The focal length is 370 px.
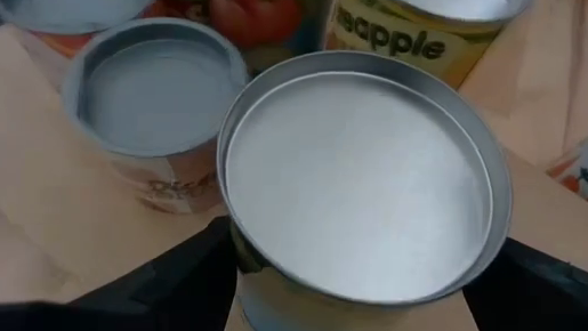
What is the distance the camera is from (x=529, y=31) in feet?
1.109

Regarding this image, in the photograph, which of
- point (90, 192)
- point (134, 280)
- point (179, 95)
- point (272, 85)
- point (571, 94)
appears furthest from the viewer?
point (571, 94)

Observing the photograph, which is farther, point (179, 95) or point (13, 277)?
point (13, 277)

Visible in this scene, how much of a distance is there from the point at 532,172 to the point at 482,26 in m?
0.131

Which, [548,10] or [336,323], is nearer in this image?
[336,323]

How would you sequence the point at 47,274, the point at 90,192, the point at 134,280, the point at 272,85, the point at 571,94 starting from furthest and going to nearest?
the point at 571,94 → the point at 47,274 → the point at 90,192 → the point at 272,85 → the point at 134,280

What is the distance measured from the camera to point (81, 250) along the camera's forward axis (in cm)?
16.3

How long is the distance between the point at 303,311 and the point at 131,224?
11.4 centimetres

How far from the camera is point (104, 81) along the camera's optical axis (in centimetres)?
14.2

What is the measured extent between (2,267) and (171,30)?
0.495ft

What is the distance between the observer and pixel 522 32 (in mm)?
336

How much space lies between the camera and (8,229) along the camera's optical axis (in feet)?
0.673

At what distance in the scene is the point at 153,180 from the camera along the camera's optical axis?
0.148 metres

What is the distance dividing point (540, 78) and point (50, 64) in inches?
13.84

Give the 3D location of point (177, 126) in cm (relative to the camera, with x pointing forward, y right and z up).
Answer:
(13.3, -4.1, 1.4)

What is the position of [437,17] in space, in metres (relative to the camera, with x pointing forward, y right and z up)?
(0.113, 0.045, 0.046)

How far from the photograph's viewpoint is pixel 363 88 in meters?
0.097

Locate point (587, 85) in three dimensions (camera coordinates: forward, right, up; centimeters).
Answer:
(31.2, 26.2, 7.2)

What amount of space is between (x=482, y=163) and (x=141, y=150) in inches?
4.17

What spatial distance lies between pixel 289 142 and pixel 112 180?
124mm

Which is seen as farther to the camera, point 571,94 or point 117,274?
point 571,94

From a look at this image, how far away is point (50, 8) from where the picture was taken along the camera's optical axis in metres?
0.155

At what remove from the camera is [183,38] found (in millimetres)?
154
